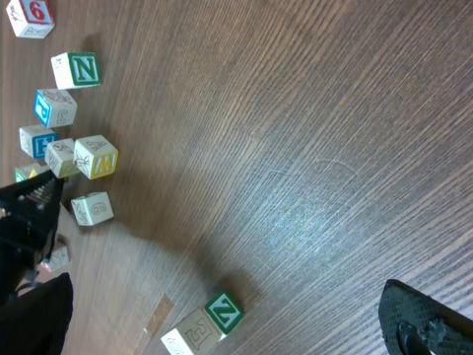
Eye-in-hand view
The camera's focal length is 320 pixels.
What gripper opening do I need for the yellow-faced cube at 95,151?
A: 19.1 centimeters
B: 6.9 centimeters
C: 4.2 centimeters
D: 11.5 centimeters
C

